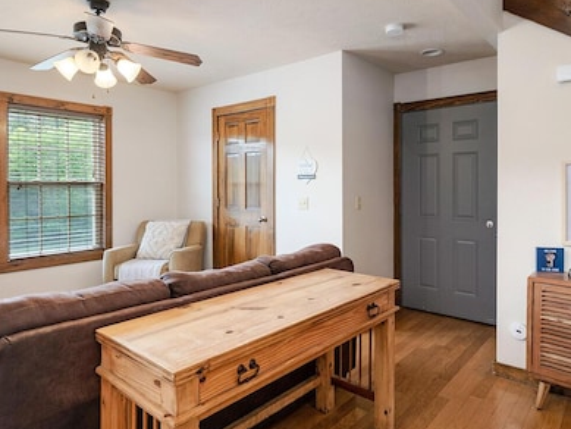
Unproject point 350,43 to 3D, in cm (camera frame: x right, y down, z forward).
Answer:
(53, -140, 321)

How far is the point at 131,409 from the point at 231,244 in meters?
2.92

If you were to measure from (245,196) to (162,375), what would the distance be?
3125mm

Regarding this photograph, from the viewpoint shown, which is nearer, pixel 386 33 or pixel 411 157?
pixel 386 33

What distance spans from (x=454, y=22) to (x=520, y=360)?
7.63 feet

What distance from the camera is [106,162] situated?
14.6 feet

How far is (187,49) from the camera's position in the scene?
337 centimetres

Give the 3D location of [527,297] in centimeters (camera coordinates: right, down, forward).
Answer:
(145, 49, 243)

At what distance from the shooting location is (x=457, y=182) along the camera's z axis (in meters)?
3.80

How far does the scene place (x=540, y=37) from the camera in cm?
249

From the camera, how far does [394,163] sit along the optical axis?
4131 millimetres

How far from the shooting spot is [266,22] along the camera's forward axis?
280 centimetres

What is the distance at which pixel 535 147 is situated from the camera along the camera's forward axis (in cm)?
257

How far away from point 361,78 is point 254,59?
1.00 m

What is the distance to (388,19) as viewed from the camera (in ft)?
8.89

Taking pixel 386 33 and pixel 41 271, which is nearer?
pixel 386 33

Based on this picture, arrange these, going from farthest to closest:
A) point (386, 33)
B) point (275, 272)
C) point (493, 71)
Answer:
1. point (493, 71)
2. point (386, 33)
3. point (275, 272)

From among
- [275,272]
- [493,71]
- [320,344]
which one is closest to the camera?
[320,344]

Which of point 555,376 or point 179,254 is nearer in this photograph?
point 555,376

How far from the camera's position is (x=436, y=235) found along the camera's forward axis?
398 centimetres

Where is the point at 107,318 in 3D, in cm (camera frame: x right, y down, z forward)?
(-64, 37, 151)

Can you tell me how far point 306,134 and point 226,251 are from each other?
161cm

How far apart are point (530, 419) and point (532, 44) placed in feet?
7.41
